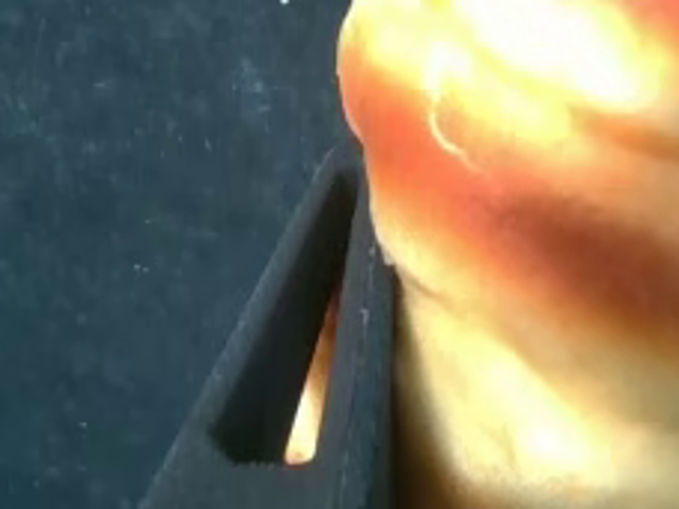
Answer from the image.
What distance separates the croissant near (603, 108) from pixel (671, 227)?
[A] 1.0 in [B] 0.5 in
[B]
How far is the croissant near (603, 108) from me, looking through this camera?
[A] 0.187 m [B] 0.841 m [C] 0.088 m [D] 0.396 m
[C]
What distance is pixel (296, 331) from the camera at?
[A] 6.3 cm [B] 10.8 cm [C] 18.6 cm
[B]
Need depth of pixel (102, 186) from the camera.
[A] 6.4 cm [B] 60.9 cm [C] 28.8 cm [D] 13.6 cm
[D]
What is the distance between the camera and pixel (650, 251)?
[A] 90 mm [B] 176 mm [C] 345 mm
[A]
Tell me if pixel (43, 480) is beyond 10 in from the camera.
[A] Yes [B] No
[B]
